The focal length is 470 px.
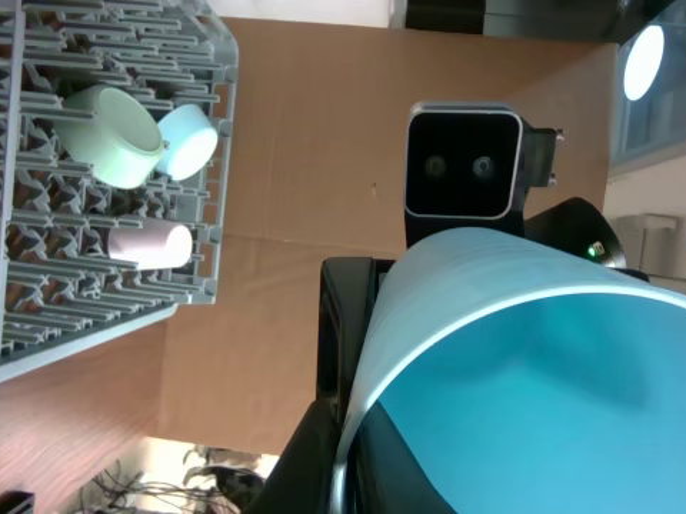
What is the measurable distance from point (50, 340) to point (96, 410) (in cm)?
20.2

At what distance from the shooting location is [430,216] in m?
0.192

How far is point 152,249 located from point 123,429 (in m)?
0.369

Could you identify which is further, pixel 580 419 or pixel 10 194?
pixel 10 194

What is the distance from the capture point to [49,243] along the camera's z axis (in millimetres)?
528

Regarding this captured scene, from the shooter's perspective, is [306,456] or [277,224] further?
[277,224]

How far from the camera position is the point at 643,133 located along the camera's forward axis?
2799 millimetres

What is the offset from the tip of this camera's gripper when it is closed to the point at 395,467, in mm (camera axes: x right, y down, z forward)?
(8, -5, -32)

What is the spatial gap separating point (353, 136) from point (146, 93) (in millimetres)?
379

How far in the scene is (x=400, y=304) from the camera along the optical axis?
0.098 m

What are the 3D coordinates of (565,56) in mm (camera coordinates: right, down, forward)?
(392, -355, 813)

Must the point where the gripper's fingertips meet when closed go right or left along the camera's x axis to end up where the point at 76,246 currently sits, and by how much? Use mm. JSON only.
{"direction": "left", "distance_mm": 324}

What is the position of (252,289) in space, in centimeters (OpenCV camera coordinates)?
(-16.9, 6.0, 86.6)

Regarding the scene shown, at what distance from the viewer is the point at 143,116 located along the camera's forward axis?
0.547m

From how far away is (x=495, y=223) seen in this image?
0.620 feet

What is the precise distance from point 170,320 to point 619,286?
0.896 metres

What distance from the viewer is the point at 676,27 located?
270.9 centimetres

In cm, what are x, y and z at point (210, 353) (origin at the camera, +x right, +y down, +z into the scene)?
(-25.0, 18.2, 87.8)

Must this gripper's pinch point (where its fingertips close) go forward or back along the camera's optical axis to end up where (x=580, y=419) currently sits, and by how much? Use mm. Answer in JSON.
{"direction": "forward", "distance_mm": 31}

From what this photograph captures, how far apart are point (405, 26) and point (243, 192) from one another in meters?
0.418

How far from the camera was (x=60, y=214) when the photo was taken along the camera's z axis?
471 mm

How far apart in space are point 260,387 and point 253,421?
0.223 feet

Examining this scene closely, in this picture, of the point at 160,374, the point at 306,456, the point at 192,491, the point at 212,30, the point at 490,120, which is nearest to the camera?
the point at 306,456

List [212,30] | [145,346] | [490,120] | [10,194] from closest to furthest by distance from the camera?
[490,120], [10,194], [212,30], [145,346]

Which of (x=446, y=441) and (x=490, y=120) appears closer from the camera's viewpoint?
(x=446, y=441)

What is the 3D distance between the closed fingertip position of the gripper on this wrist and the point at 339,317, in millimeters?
46

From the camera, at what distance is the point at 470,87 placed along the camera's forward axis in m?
0.824
